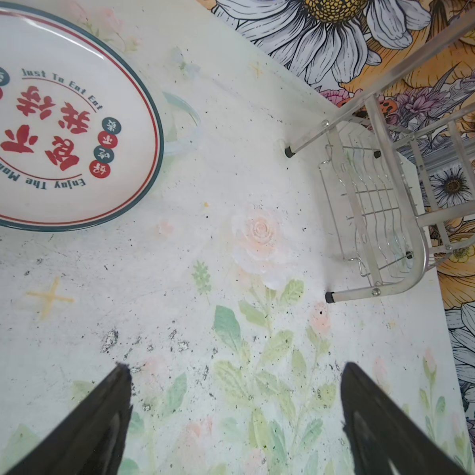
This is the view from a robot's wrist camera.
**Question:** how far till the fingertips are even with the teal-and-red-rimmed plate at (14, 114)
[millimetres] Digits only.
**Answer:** 192

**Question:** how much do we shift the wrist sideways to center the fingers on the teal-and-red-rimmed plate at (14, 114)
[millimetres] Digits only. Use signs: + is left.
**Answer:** 193

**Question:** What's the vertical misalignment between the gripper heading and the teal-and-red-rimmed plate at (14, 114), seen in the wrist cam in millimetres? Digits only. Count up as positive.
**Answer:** 66

